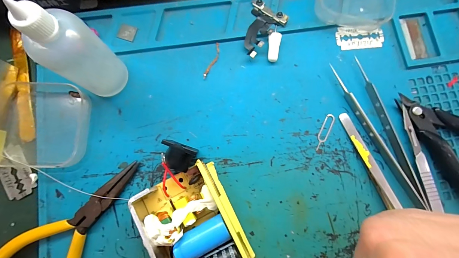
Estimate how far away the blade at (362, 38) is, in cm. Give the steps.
Edge pixels: (335, 38), (384, 38)
True size ≈ 4.3 cm
Size in pixels = 384 - 335 = 49 px
Focal length ≈ 220 px
Distance = focal length × true size / size in pixels = 220 × 4.3 / 49 = 19.3 cm
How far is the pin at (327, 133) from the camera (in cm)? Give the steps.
Edge pixels: (332, 114), (316, 151)
True size ≈ 3.3 cm
Size in pixels = √((332 - 316)² + (151 - 114)²) = 40 px
Distance = focal length × true size / size in pixels = 220 × 3.3 / 40 = 18.1 cm
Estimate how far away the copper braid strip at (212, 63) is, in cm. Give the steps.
Edge pixels: (219, 43), (204, 79)
True size ≈ 3.3 cm
Size in pixels = √((219 - 204)² + (79 - 43)²) = 39 px
Distance = focal length × true size / size in pixels = 220 × 3.3 / 39 = 18.6 cm
